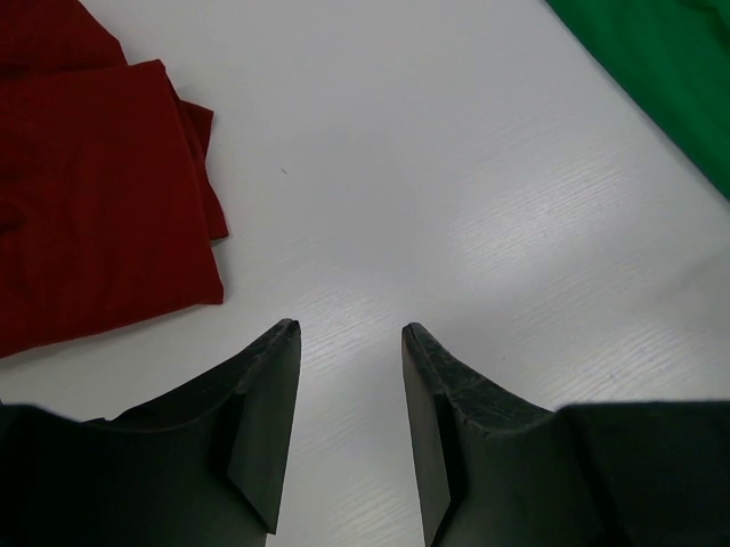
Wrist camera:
Moving forward 18 cm along where it's aimed, does the hand stay short of the green cloth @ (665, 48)? Answer in JSON.
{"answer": true}

Where is the green cloth left-right relative to the gripper fingers, and how far in centimetres? Answer in JSON. Count left as positive.
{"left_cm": -25}

